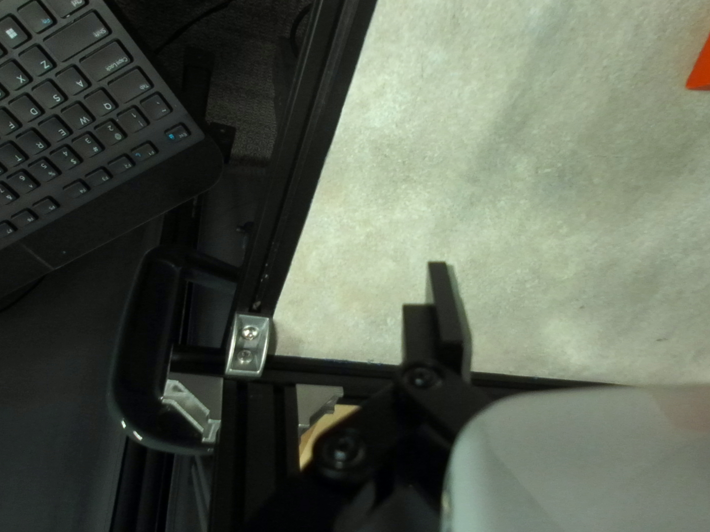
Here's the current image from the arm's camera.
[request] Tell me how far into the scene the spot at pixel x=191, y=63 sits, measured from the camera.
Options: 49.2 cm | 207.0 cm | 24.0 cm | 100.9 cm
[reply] 100.9 cm
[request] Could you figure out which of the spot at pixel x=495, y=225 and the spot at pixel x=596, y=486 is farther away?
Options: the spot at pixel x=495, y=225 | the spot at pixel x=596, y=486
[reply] the spot at pixel x=495, y=225
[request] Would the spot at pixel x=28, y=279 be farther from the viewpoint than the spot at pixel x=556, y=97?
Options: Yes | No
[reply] Yes
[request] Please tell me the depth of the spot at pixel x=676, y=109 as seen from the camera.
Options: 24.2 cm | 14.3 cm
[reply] 24.2 cm
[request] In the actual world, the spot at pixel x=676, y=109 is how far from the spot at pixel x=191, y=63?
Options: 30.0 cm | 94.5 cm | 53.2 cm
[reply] 94.5 cm
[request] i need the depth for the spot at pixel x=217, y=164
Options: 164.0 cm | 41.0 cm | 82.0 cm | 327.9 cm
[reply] 41.0 cm
